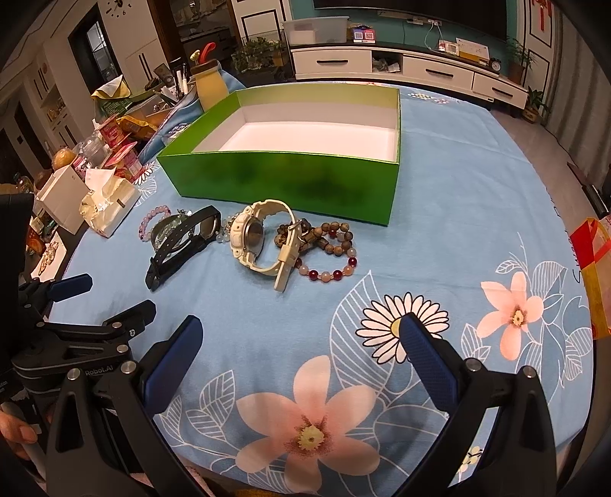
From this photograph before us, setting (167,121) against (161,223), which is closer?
(161,223)

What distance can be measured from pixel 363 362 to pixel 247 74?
2061 mm

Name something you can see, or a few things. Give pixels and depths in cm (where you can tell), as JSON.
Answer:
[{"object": "green cardboard box", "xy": [286, 180], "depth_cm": 21.0}, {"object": "brown bead bracelets", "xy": [325, 245]}]

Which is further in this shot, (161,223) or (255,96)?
(255,96)

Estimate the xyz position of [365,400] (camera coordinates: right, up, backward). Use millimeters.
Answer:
(45, -108, -138)

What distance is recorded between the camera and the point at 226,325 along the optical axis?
0.608ft

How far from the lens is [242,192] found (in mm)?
247

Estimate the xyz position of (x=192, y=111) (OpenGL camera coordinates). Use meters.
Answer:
(-0.247, 0.308, -0.423)

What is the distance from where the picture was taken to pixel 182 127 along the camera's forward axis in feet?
1.252

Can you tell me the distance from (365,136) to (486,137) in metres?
0.252

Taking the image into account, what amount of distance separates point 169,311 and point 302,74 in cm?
194.1

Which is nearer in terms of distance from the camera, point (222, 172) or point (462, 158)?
point (222, 172)

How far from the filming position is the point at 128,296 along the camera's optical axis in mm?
214

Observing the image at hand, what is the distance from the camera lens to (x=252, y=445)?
0.414 feet

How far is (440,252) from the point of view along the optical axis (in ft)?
0.636

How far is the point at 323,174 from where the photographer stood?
0.191 m

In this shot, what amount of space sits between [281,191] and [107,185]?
28.7 cm

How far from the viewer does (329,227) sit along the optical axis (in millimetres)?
201
